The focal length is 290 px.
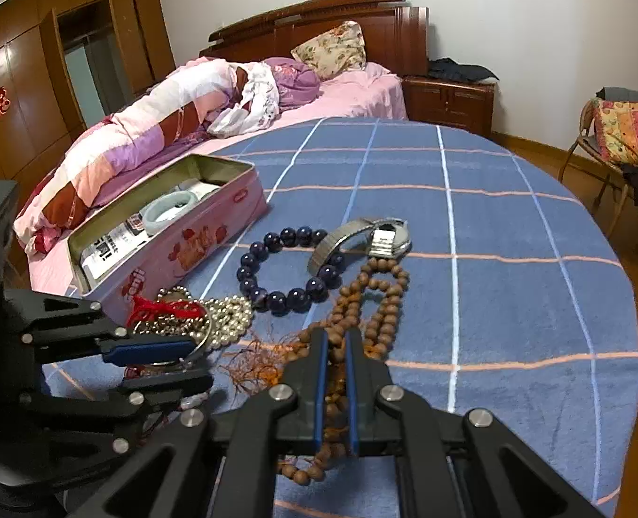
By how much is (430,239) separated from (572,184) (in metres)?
1.75

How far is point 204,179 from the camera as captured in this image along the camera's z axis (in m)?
0.35

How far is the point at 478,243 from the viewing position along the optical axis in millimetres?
200

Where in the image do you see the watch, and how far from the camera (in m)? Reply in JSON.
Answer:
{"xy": [380, 237], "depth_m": 0.207}

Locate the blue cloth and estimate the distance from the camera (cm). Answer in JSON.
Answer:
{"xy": [507, 225], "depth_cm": 20.4}

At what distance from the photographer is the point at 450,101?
4.284ft

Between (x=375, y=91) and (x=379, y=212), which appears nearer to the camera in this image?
(x=379, y=212)

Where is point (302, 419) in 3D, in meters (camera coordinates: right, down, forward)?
(-0.005, 0.044, 0.071)

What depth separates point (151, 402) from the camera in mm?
112

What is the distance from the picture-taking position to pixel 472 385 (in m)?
0.13

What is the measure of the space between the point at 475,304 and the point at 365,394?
4.70 inches

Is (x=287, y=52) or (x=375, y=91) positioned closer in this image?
(x=375, y=91)

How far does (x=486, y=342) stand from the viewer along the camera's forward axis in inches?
5.57

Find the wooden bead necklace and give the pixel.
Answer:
(370,300)

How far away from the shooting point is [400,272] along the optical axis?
19.1 centimetres

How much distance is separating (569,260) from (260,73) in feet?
4.23

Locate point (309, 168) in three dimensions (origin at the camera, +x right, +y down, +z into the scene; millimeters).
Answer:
(-11, -106, 328)

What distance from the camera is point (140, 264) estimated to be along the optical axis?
19.4 centimetres

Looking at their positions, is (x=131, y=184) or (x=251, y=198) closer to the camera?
(x=251, y=198)

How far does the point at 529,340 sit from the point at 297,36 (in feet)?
7.14
